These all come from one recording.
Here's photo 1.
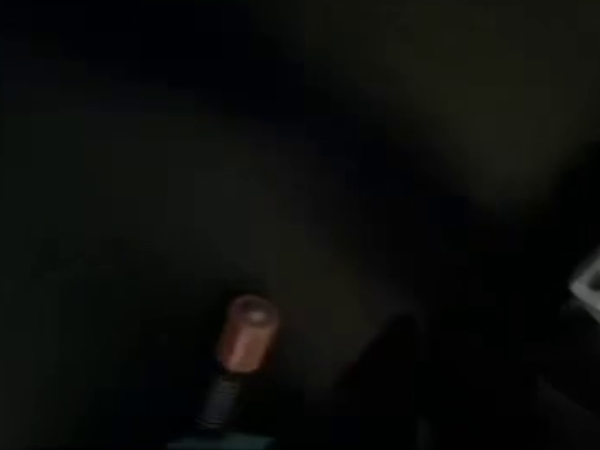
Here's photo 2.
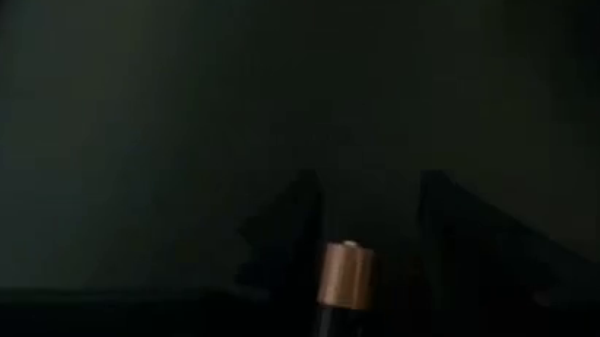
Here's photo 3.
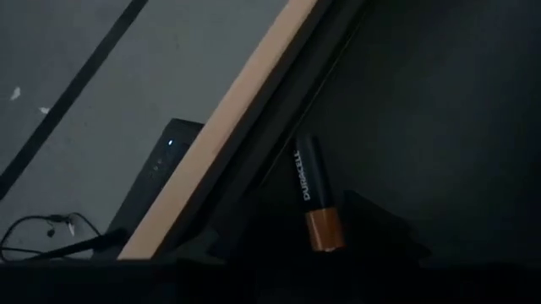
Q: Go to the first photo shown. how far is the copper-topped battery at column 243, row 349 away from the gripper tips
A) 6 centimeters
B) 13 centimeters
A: A) 6 centimeters
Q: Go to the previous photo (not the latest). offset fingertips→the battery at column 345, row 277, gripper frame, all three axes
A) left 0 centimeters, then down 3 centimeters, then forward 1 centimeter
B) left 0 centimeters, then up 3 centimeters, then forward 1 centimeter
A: A) left 0 centimeters, then down 3 centimeters, then forward 1 centimeter
